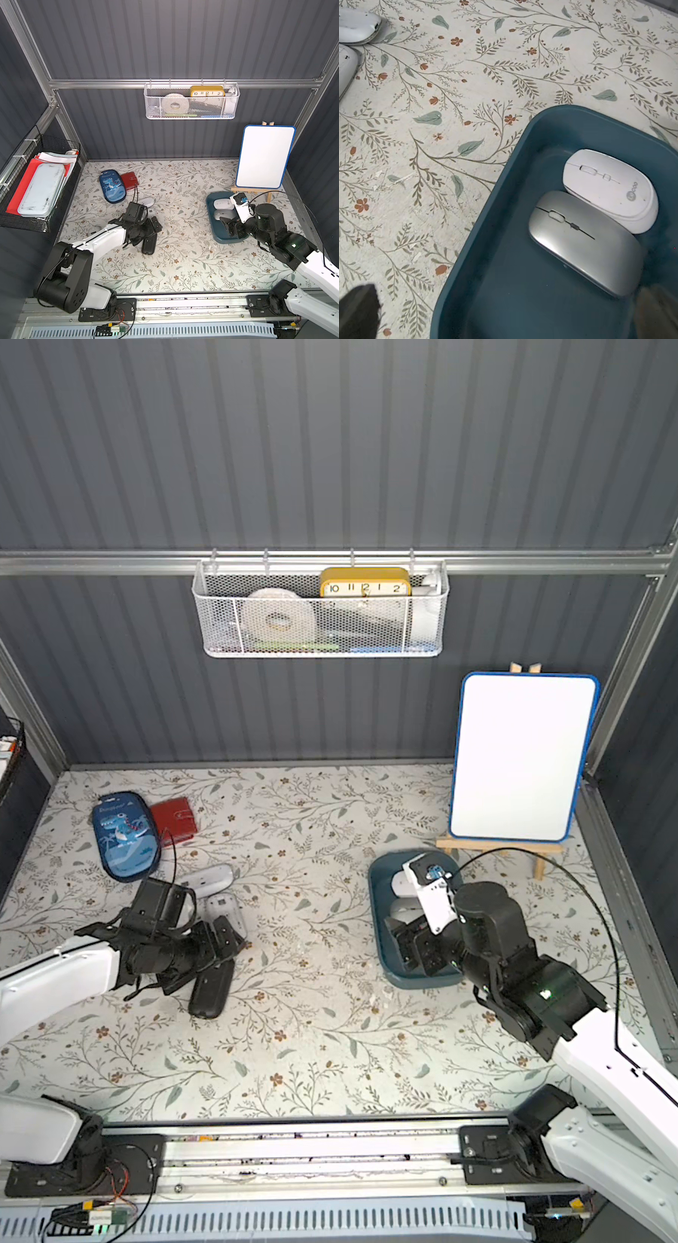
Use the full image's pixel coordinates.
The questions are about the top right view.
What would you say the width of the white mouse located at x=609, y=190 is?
Looks like 2.1 inches.
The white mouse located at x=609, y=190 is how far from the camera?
About 11.8 inches from the camera.
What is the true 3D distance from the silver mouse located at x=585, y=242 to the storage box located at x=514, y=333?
That's roughly 3.7 inches.
